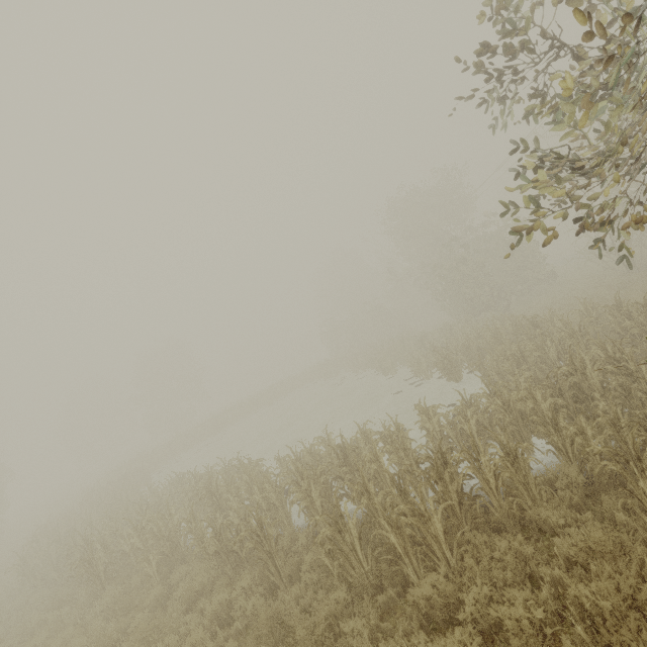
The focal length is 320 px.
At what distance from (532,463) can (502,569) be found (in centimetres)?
338

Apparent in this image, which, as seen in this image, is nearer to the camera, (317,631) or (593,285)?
(317,631)

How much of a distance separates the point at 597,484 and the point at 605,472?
0.28 metres

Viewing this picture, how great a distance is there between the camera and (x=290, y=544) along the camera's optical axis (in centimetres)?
821

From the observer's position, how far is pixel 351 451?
9984mm

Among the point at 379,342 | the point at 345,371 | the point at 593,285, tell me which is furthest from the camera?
the point at 345,371

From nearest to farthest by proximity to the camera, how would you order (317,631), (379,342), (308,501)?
(317,631) → (308,501) → (379,342)

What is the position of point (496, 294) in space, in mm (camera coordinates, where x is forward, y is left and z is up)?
(21875, -11724, 1948)

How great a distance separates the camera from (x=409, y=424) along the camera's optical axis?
46.8 feet

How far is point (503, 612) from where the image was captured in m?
4.22

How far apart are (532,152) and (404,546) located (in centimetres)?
653

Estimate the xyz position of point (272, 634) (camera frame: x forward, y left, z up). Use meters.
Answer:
(5.78, 0.91, -5.56)

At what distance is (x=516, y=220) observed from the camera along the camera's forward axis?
4129 millimetres

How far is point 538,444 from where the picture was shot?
8367 millimetres

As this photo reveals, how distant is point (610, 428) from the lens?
5.84 meters

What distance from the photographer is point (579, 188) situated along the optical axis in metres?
3.79

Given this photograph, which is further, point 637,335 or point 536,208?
point 637,335

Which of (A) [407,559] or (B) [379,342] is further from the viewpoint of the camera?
(B) [379,342]

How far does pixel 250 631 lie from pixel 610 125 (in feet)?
33.7
